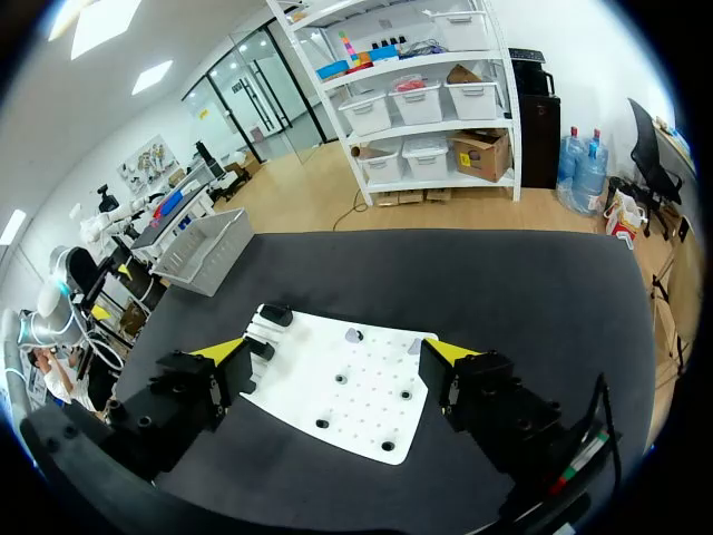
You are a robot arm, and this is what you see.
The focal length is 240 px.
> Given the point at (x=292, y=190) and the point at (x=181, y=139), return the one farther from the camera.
The point at (x=181, y=139)
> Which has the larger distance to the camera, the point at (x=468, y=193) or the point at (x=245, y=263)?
The point at (x=468, y=193)
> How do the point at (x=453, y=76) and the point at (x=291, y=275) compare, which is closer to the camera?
The point at (x=291, y=275)
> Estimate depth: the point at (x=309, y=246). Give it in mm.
473 mm
